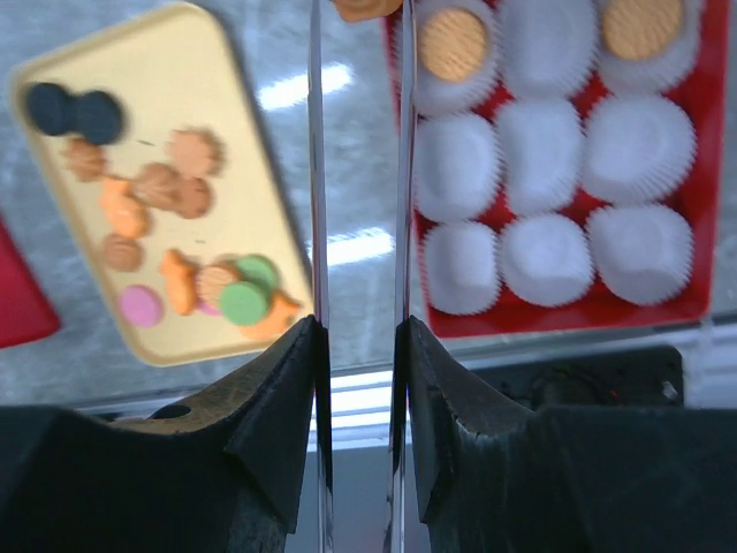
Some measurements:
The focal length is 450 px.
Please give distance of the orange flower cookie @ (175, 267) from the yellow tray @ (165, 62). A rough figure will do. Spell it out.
Eighteen centimetres

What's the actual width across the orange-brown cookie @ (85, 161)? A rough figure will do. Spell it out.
Four centimetres

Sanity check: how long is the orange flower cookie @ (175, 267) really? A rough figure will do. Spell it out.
Six centimetres

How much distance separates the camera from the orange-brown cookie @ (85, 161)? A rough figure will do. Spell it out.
Forty-one centimetres

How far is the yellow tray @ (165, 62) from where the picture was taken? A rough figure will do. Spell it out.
Thirty-eight centimetres

